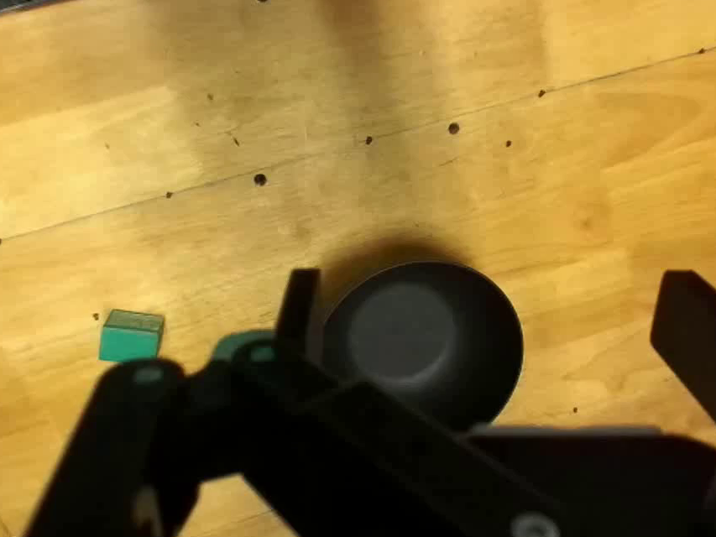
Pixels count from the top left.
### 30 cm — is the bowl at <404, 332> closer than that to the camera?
no

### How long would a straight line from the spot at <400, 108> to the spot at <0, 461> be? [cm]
42.3

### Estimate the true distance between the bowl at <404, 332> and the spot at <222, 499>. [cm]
21.3

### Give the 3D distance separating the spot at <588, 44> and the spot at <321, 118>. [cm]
22.0

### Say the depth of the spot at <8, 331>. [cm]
47.8

